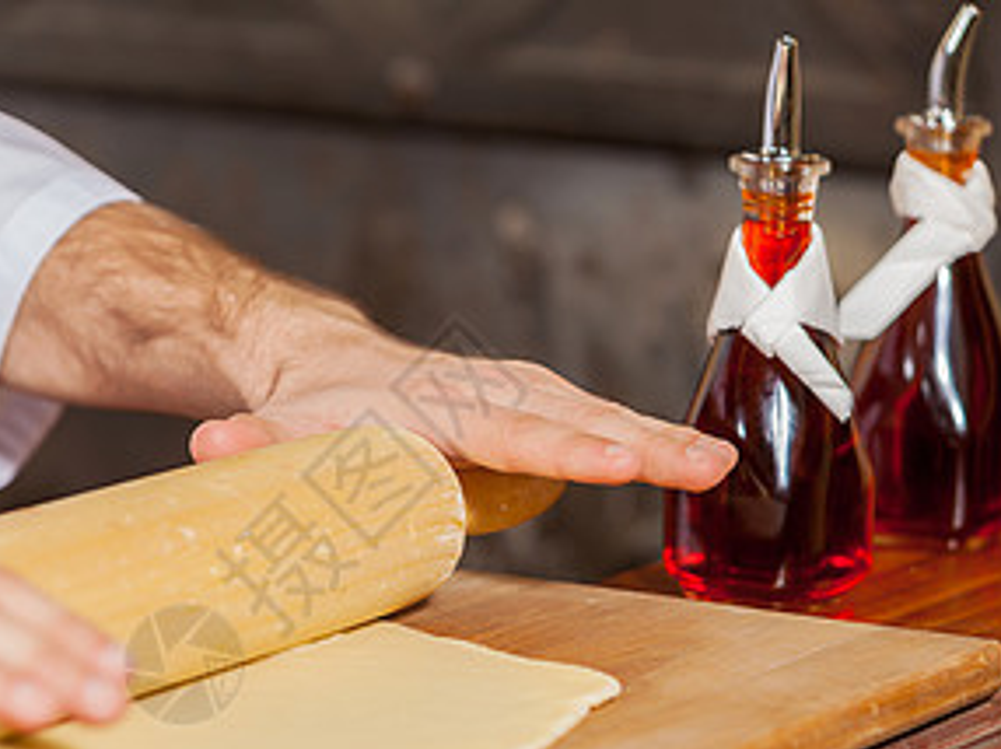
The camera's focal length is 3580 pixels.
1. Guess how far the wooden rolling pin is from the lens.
1.38 meters.
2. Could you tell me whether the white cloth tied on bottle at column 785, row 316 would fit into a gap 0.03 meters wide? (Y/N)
N.
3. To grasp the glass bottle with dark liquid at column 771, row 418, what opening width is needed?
0.07 meters.
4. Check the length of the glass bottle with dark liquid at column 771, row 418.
0.24 meters.
